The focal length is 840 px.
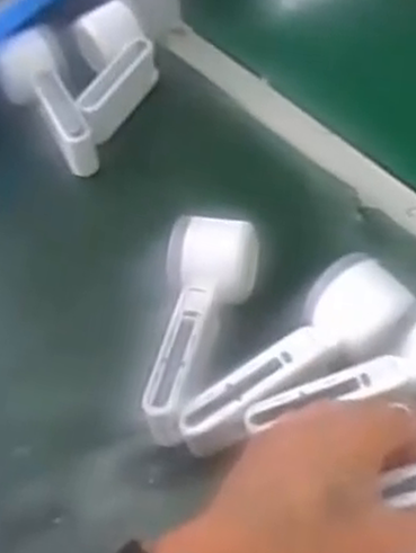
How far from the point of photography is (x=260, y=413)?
0.492 meters

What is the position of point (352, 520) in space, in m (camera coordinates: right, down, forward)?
(0.071, 0.120, 0.405)

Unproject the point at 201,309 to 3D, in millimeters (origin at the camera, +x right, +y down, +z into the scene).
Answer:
(-4, 21, 540)

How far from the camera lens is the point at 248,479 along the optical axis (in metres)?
0.414

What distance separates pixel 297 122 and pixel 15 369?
1.073 ft

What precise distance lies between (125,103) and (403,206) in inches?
10.00

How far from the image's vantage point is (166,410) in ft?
1.637

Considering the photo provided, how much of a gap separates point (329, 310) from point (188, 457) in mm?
126

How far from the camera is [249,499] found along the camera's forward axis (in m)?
0.403

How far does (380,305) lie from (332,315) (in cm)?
3.1

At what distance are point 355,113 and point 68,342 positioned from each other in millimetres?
571

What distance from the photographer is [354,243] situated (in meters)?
0.631

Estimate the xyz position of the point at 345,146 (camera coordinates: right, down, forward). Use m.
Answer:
(0.114, -0.107, 0.696)

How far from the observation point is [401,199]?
645mm

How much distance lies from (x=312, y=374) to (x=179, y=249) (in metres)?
0.129

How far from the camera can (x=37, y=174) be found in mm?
757

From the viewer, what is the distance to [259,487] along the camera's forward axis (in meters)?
0.407

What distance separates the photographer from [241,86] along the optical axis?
2.432 feet
